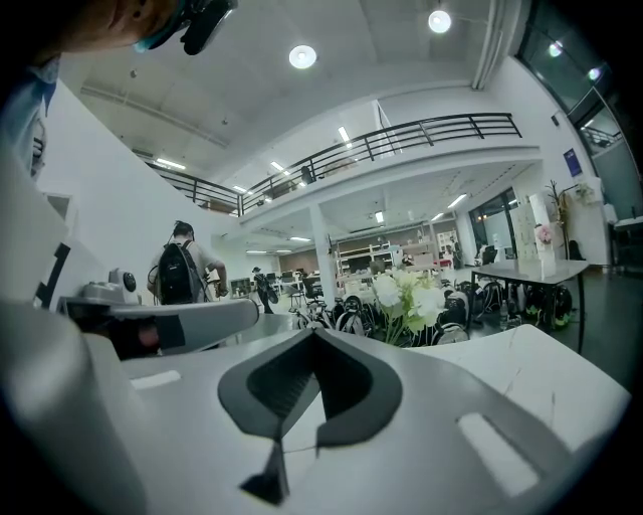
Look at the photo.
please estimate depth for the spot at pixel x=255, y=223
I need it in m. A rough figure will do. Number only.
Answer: 3.8
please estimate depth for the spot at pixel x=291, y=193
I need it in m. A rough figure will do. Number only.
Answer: 3.2
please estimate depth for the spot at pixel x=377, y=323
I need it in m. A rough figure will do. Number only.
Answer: 1.9
